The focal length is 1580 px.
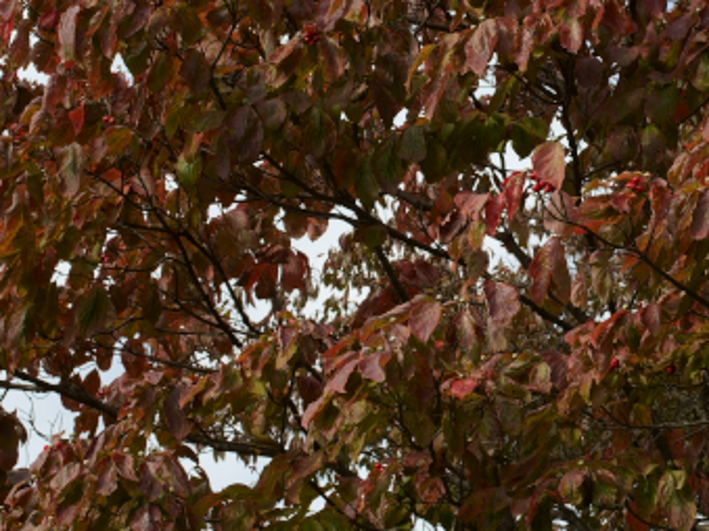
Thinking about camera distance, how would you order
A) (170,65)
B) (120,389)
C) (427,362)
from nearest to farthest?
(427,362) < (170,65) < (120,389)

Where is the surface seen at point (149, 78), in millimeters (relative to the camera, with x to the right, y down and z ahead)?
(-570, -529, 4574)

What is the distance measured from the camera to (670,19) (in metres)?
4.43

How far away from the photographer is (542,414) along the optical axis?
14.0ft

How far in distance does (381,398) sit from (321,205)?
1293 mm

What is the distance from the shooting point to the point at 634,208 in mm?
3857

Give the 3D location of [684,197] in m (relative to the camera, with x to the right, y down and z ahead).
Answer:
(0.74, -0.15, 3.52)

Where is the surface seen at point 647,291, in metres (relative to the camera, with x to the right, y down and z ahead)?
(0.82, 0.08, 4.38)

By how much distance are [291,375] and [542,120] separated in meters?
1.17

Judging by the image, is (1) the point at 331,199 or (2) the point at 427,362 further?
(1) the point at 331,199

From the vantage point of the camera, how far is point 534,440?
4.35m

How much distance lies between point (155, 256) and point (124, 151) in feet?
2.20

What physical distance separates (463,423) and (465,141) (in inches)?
31.5

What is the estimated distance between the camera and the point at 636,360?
171 inches

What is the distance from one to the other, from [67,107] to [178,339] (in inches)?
54.5

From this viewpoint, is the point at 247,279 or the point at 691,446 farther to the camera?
the point at 247,279

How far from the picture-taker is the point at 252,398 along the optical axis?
4249 millimetres

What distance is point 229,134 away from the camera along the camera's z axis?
177 inches

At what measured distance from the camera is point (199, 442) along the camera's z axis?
18.0 feet

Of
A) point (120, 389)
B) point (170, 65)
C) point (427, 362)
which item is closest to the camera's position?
point (427, 362)

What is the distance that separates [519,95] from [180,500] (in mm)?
1768

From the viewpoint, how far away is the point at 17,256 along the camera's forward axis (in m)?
4.89

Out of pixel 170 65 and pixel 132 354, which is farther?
pixel 132 354
